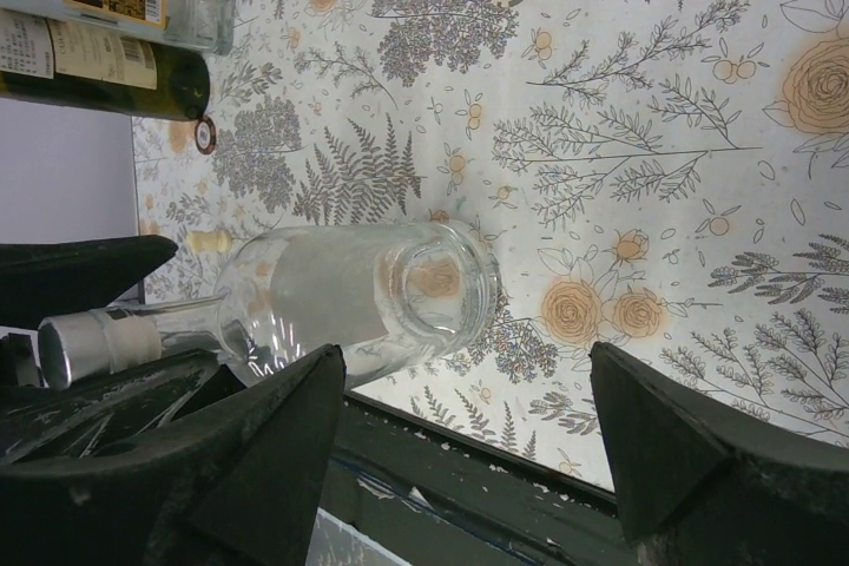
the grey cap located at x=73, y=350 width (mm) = 25
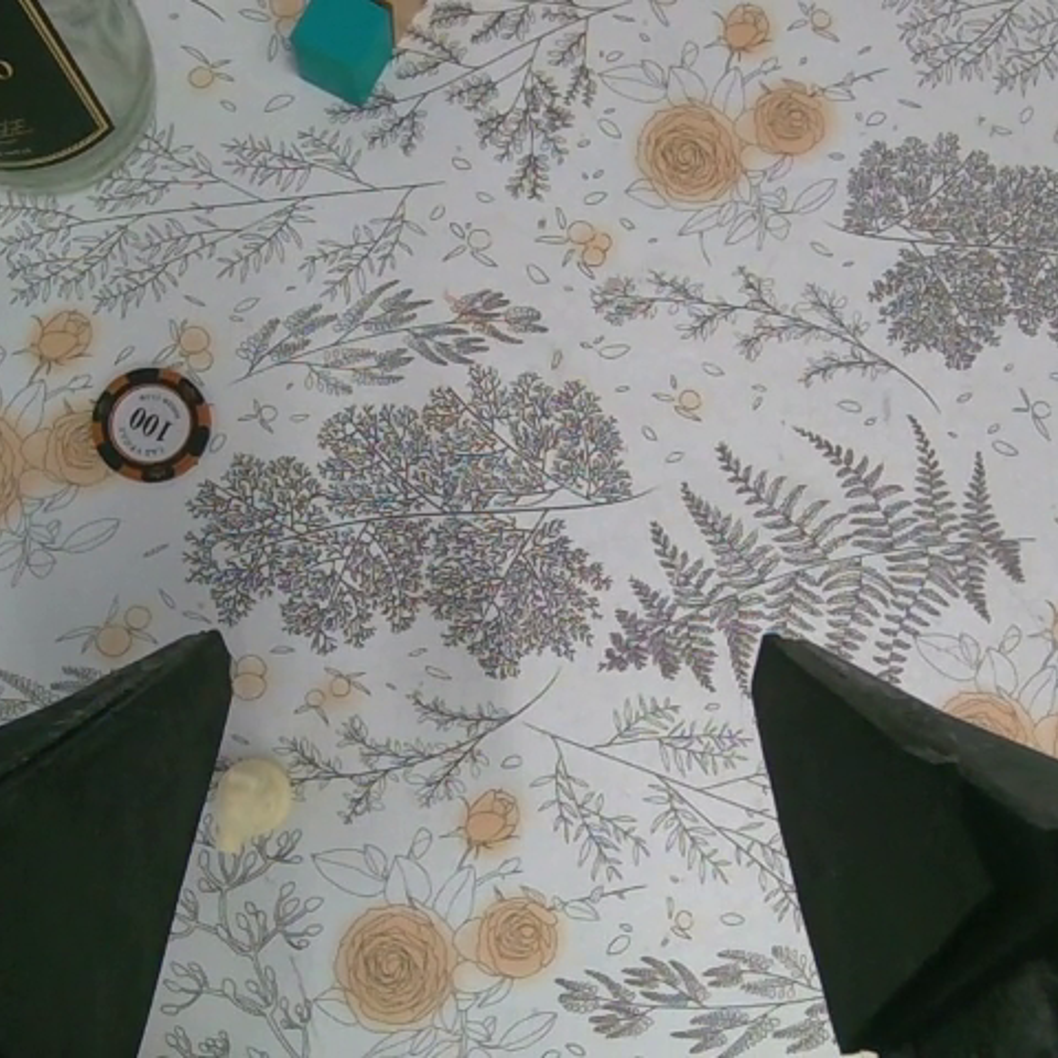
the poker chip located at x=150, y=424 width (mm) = 39
